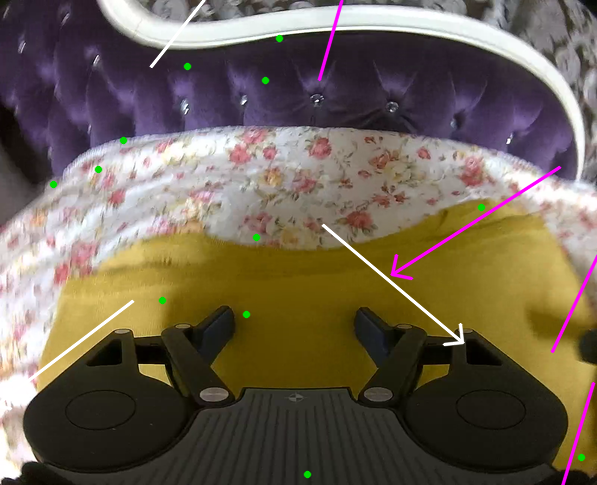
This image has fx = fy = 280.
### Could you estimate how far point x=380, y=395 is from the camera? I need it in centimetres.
6.1 centimetres.

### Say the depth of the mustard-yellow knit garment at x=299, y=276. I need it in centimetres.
17.6 centimetres.

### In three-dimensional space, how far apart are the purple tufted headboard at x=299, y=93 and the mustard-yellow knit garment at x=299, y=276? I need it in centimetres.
25.2 centimetres.

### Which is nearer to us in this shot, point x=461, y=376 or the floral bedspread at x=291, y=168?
Point x=461, y=376.

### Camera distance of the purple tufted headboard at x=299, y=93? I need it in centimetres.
31.2 centimetres.

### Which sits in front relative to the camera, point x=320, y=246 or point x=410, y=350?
Point x=410, y=350.

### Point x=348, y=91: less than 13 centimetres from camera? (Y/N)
N.

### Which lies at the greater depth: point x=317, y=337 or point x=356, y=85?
Point x=356, y=85.

